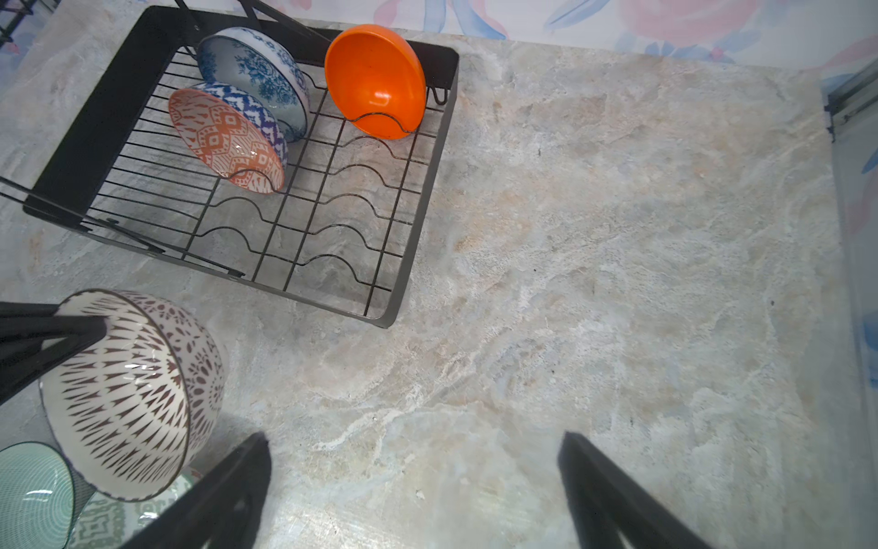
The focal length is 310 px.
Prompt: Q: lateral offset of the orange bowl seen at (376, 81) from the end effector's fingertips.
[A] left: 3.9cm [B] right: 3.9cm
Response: [A]

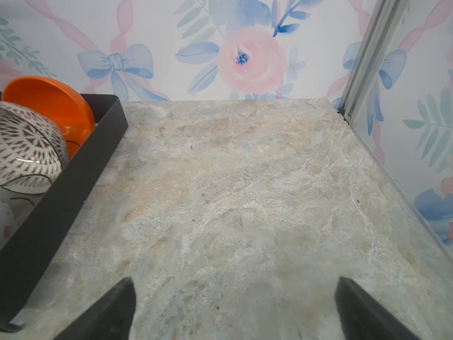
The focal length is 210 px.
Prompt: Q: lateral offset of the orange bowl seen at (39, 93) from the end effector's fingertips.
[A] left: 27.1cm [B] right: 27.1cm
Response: [A]

